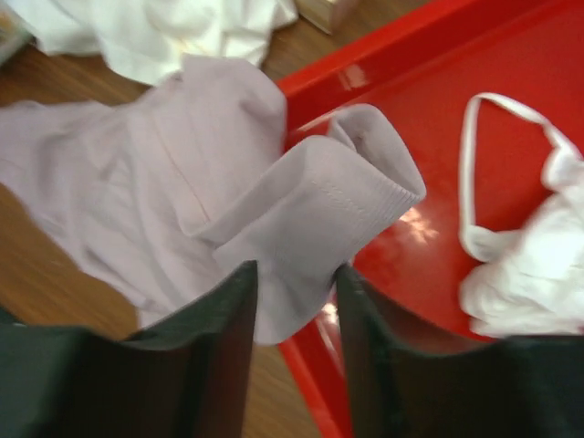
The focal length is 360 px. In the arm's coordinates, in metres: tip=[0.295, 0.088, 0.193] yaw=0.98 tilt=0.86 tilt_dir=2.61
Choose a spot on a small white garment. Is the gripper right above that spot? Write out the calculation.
Small white garment: at (526, 291)
Where the gripper would land: (295, 267)
Offset right in the image ≈ 0.162 m
Offset up in the image ≈ -0.033 m
Image right, in the arm's axes = (cos(yaw), sin(yaw)) = (cos(0.98), sin(0.98)) = (0.557, 0.830)
Image up, in the arm's axes = (-sin(yaw), cos(yaw)) = (-0.830, 0.557)
Move = offset right × image right + offset up × image up = 0.162 × (0.557, 0.830) + (-0.033) × (-0.830, 0.557) = (0.118, 0.116) m
Target = tip + move = (0.295, 0.088) + (0.118, 0.116) = (0.413, 0.204) m
Length of the move = √(0.118² + 0.116²) = 0.165 m
Lined up (within 0.02 m)? 0.165 ≥ 0.02, so no
